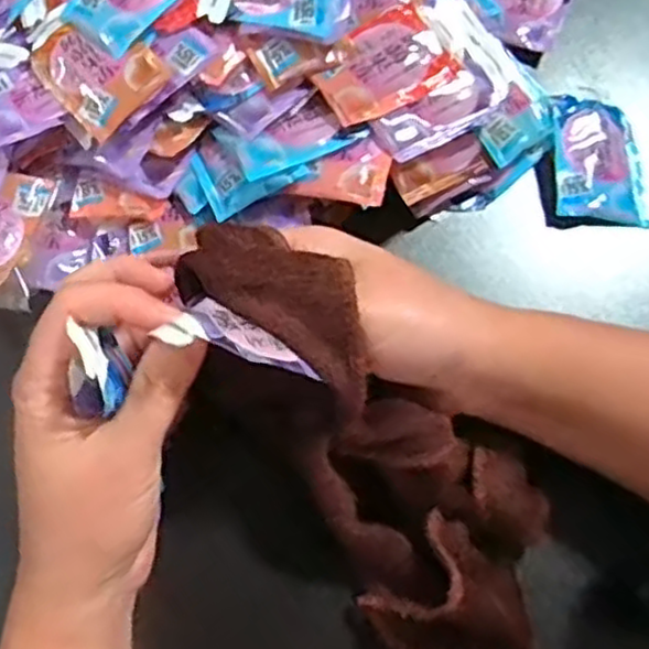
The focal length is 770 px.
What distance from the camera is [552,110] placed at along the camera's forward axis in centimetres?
39.2

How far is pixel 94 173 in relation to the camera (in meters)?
0.350

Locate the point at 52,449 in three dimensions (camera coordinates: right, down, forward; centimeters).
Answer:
(-9.5, 4.2, 26.6)

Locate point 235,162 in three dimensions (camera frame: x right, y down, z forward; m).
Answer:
(-0.041, -0.074, 0.342)

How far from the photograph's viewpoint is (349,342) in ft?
0.926

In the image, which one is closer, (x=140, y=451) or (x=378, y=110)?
(x=140, y=451)

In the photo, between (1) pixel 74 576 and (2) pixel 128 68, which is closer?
(1) pixel 74 576

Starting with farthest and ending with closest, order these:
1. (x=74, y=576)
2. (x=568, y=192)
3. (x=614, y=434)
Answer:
(x=568, y=192), (x=614, y=434), (x=74, y=576)

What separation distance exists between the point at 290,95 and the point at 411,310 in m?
0.121

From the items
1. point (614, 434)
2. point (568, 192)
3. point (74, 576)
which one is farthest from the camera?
point (568, 192)

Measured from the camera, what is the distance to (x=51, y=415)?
26.7cm

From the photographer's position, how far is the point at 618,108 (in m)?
0.408

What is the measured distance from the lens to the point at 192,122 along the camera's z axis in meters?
0.353

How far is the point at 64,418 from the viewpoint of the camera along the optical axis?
0.878 ft

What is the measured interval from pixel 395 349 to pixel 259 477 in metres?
0.078

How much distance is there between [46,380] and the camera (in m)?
0.268

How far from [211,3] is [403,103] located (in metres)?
0.102

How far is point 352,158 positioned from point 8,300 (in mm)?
169

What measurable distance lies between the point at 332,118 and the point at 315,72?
0.024 metres

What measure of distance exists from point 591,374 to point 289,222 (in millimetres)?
137

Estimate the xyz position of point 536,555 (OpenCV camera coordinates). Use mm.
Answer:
(80, 88, 337)

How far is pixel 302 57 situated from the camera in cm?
34.4

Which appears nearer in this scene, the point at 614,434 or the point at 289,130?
the point at 614,434
